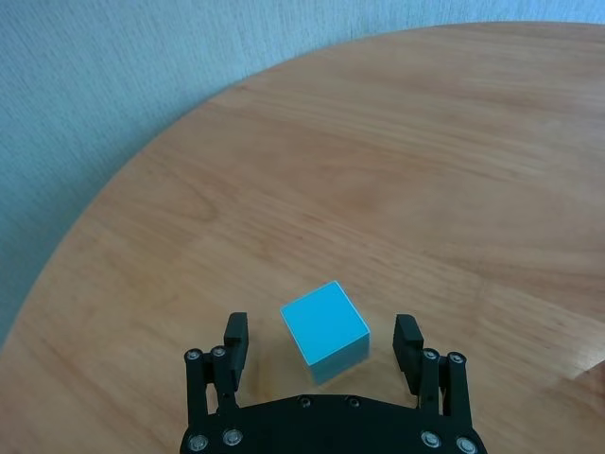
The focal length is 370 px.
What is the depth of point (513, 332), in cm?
17.9
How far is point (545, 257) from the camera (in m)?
0.201
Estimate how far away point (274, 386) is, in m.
0.178
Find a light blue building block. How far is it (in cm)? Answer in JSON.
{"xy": [331, 333], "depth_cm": 16.0}
